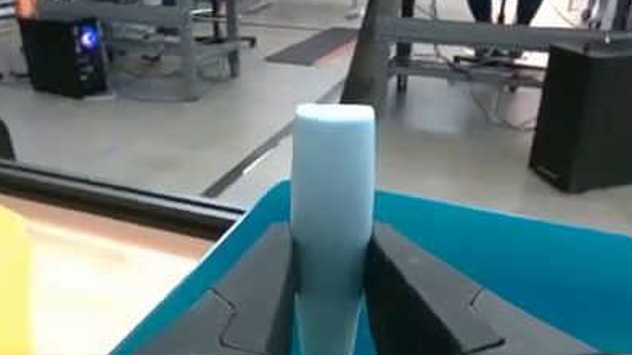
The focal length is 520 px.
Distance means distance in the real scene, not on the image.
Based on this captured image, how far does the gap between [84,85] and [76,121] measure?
1.498 feet

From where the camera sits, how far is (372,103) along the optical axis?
297.7cm

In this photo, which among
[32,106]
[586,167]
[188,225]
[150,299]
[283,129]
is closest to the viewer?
[150,299]

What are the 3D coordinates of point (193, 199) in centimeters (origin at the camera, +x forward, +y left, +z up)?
(35.2, 8.3, -1.5)

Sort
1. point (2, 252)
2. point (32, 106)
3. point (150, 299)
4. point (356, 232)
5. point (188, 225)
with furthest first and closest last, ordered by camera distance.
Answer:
point (32, 106) → point (188, 225) → point (150, 299) → point (2, 252) → point (356, 232)

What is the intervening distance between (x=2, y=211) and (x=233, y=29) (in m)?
3.523

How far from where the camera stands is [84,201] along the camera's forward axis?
0.367 metres

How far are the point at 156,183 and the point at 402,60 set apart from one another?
157.4 cm

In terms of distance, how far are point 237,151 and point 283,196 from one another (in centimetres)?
226.2

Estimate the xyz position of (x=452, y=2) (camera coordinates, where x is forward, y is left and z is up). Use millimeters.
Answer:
(3311, -860, 1111)

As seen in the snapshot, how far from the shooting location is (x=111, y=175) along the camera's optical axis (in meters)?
2.256

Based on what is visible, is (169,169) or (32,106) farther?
(32,106)

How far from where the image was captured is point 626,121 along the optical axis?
2.051 m

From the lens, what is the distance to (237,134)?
2688 mm

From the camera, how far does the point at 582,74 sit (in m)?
1.937

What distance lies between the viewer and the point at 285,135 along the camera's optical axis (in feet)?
8.748

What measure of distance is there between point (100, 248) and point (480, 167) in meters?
2.219

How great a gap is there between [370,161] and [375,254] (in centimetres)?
1.7

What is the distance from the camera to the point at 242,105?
3.058 meters

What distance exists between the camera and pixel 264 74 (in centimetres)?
358.1

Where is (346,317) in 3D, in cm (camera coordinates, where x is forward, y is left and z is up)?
(10.4, -0.6, -2.7)

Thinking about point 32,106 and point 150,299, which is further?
point 32,106

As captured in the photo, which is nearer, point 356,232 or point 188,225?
point 356,232
